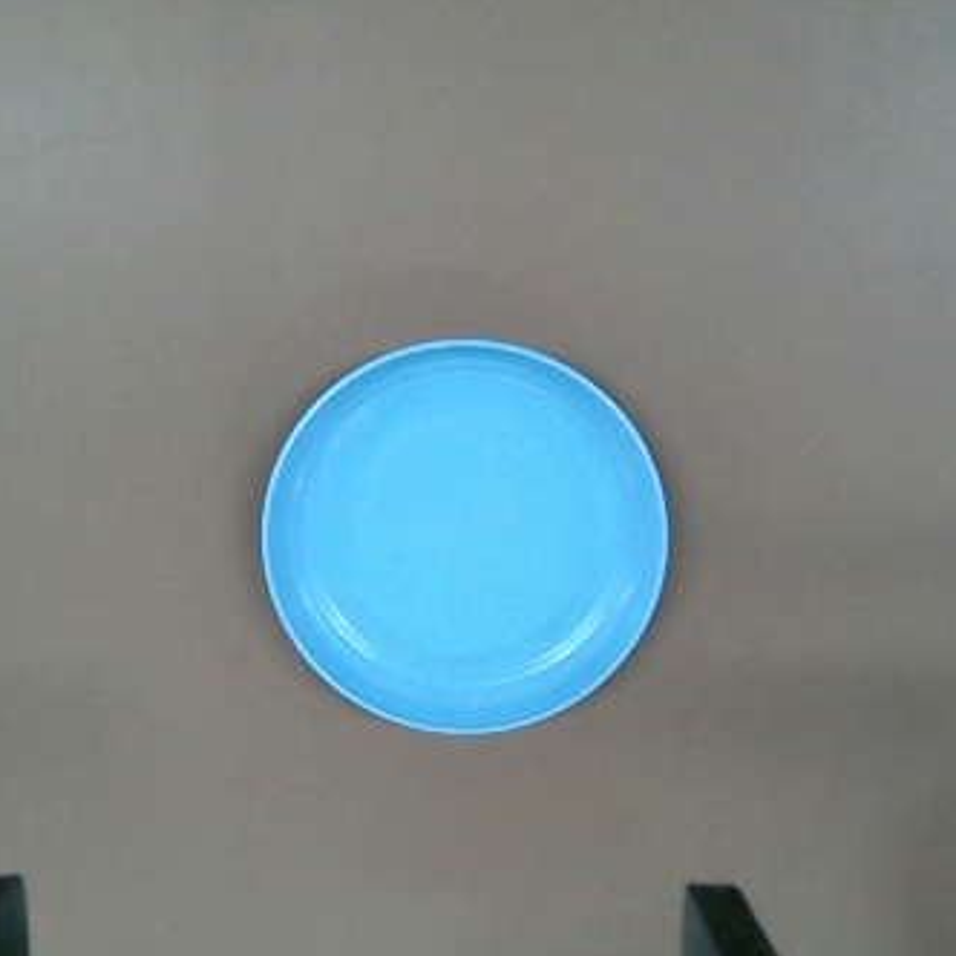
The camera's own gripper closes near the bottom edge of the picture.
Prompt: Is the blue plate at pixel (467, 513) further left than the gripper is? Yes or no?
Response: no

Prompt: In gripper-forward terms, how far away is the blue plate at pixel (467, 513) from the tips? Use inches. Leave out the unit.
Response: 15.8

